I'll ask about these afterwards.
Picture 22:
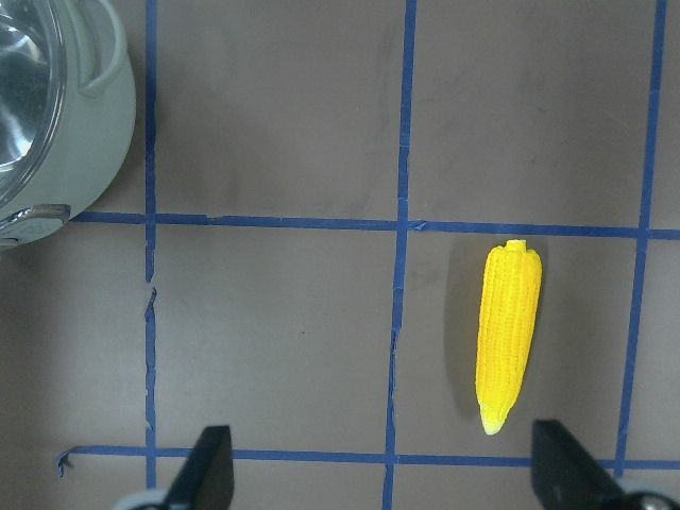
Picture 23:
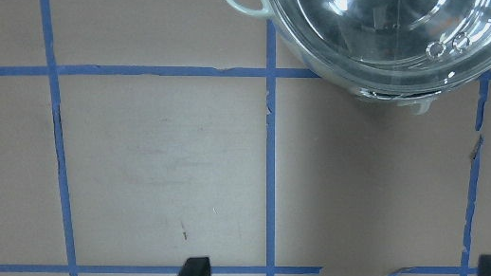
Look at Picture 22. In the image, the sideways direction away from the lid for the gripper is right.
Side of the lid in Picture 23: right.
